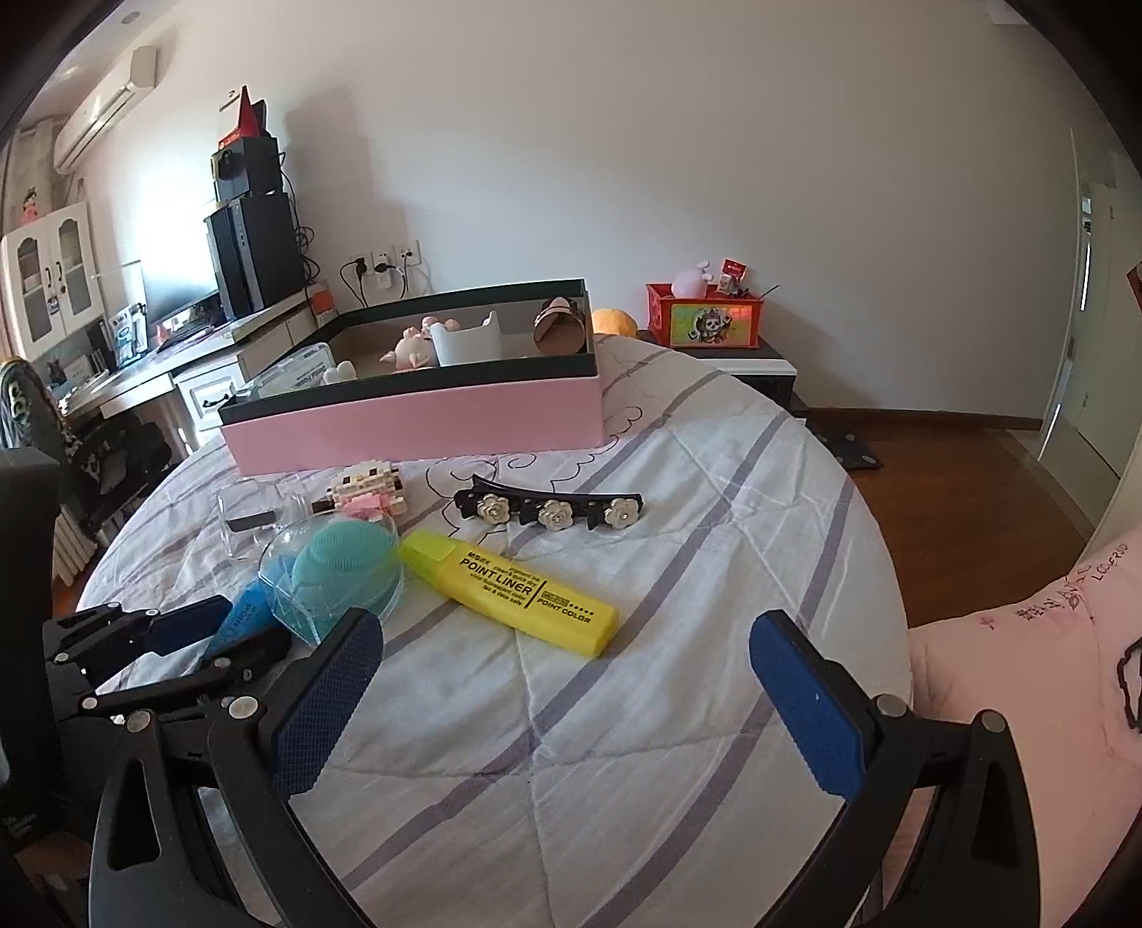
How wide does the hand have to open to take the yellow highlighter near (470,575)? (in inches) About 0.9 inches
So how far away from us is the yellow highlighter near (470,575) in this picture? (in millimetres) About 171 millimetres
